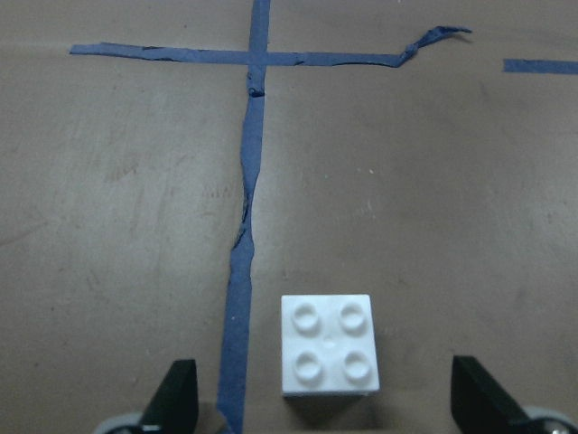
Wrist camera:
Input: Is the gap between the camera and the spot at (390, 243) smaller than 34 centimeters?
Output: yes
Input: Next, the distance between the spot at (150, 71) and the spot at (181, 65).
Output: It comes to 1.7 centimeters.
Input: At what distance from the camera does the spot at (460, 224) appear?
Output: About 18.6 centimeters.
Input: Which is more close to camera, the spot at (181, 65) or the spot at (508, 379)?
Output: The spot at (508, 379) sits closer.
